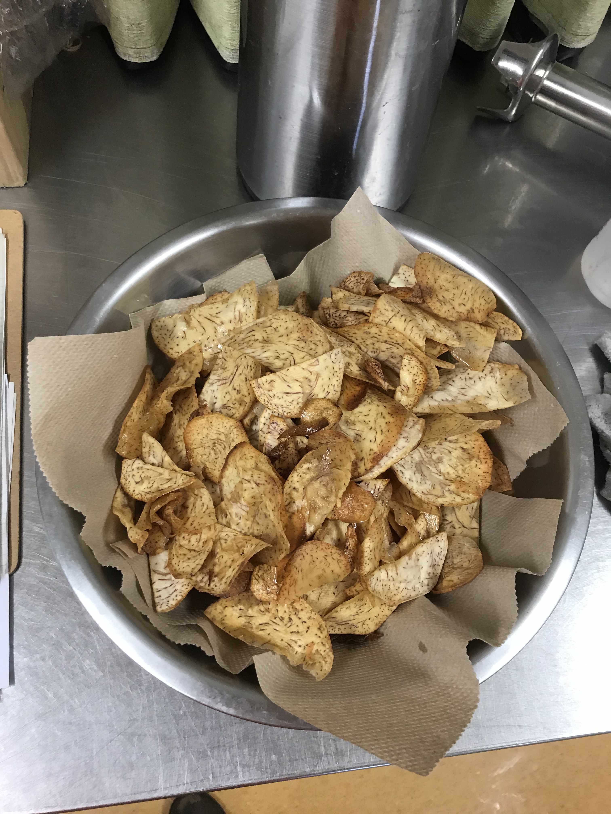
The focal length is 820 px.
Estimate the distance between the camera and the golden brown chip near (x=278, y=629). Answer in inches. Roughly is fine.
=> 22 inches
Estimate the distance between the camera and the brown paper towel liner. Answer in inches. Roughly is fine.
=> 23 inches
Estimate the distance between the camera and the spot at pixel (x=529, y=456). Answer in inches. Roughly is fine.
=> 25 inches
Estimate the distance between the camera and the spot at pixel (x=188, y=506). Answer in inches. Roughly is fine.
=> 23 inches
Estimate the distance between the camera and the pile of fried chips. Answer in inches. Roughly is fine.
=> 23 inches
